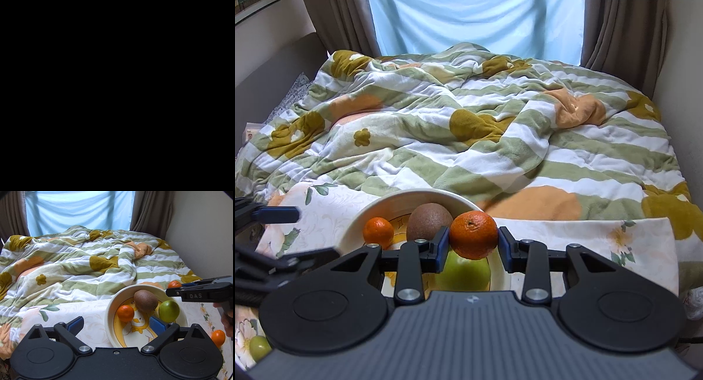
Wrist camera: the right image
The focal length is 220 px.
| measured distance the blanket at (469, 123) to point (302, 91) | 1088 millimeters |
| camera-to-bowl at (422, 195) distance | 245 millimeters |
| the orange at (473, 235) or the blanket at (469, 123) in front | the orange |
| 3D distance between the bowl at (422, 195) and the orange at (473, 235) | 142 millimeters |
| point (418, 52) camera depth | 1245 millimeters |
| point (293, 109) camera range | 748 millimeters |
| depth reading for point (600, 203) | 392 millimeters |
| point (405, 257) vs point (406, 222) farther | point (406, 222) |
